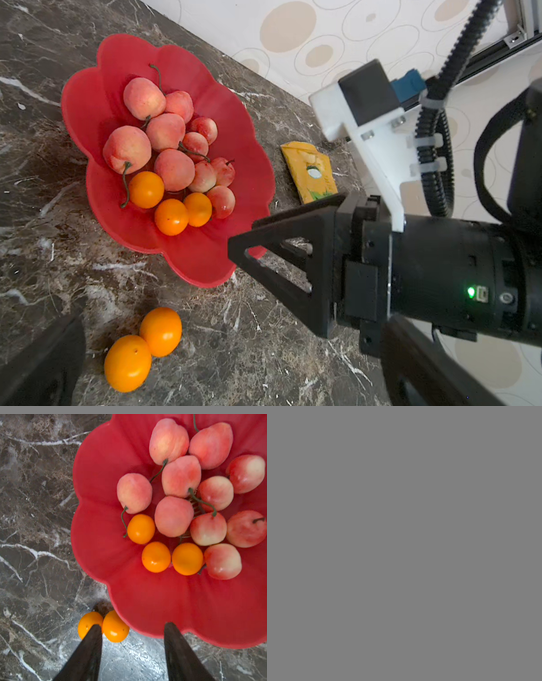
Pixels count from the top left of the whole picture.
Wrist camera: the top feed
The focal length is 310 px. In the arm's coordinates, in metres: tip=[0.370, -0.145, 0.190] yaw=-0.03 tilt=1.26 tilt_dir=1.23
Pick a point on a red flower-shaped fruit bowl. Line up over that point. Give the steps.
Red flower-shaped fruit bowl: at (91, 110)
Going straight down, the gripper lands at: (41, 374)
Error right in the picture ≈ -0.034 m, after correcting for the viewing angle (in raw pixels, the point is right of the landing spot)
Error up in the picture ≈ 0.181 m
Picture right, in the arm's axes = (cos(yaw), sin(yaw)) = (cos(-0.03), sin(-0.03)) = (1.000, -0.030)
Picture up, in the arm's axes = (-sin(yaw), cos(yaw)) = (0.030, 1.000)
Move = error right × picture right + error up × picture up = -0.034 × (1.000, -0.030) + 0.181 × (0.030, 1.000) = (-0.029, 0.182) m
New position = tip + move = (0.370, -0.145) + (-0.029, 0.182) = (0.341, 0.037) m
Length of the move = √((-0.029)² + 0.182²) = 0.184 m
Lined up already (within 0.02 m)? 0.184 ≥ 0.02, so no
